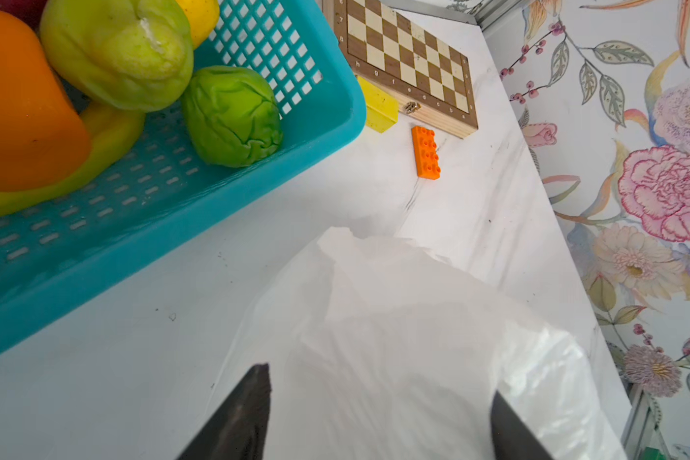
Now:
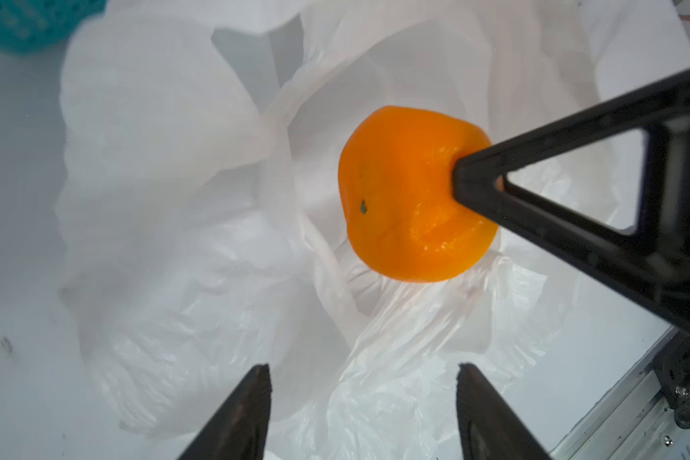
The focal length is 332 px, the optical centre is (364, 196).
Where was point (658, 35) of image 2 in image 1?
[546, 241]
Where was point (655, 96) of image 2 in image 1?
moved
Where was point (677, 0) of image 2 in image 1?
[554, 200]
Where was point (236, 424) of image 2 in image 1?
on the gripper
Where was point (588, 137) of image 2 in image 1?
moved
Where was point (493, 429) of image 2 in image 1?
on the gripper
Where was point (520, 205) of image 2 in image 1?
moved
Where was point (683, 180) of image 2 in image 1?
moved
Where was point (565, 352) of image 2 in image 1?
out of view
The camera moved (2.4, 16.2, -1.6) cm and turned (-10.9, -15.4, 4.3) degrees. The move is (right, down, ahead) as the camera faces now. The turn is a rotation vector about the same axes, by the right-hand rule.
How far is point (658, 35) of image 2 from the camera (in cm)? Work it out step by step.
Match in image 1: (546, 241)
Lens distortion: small, but non-square pixels can throw off triangulation
Depth ≈ 47.9 cm
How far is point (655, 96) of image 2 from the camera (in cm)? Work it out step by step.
Match in image 1: it moved, so can't triangulate
Depth ≈ 8.2 cm
